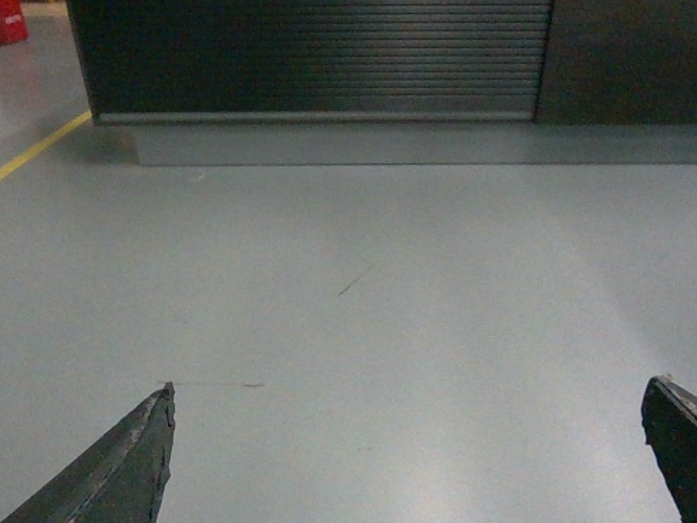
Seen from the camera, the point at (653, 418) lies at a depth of 0.097 m.
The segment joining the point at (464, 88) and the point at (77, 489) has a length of 1.758 m.
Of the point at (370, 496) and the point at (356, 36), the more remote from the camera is the point at (356, 36).
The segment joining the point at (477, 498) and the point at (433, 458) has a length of 0.086 m.
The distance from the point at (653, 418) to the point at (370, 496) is 0.739 m.
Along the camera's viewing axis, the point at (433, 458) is 0.826 m out.
